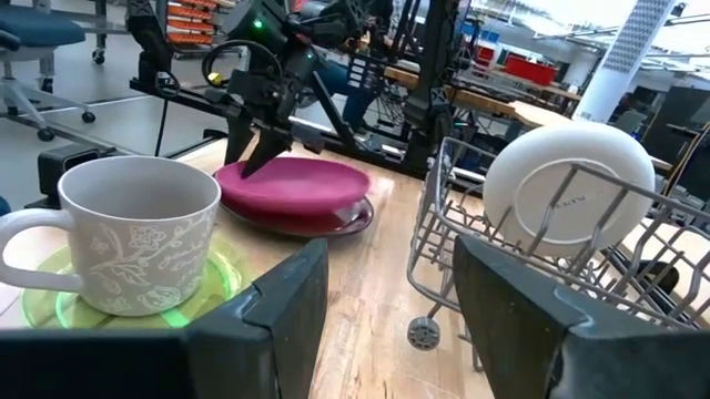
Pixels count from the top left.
In the image, the sideways direction away from the mug for the gripper is right.
the on-screen vertical direction for getting the mug to the lime-green saucer seen at column 52, row 309 is down
The horizontal direction the white plate seen at column 540, row 161 must move in the image to reach the lime-green saucer seen at column 52, row 309 is left.
Vertical direction of the white plate seen at column 540, row 161 from the lime-green saucer seen at column 52, row 309 in the frame: up
